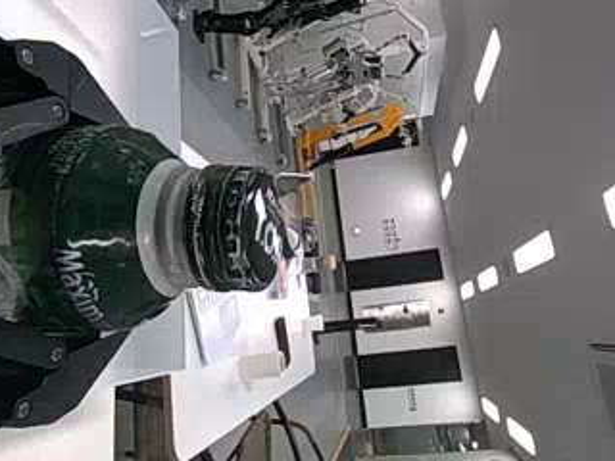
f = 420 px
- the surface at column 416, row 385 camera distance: 9.55 m
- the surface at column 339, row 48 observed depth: 3.78 m
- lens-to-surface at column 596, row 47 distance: 2.92 m
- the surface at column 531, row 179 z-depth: 4.48 m
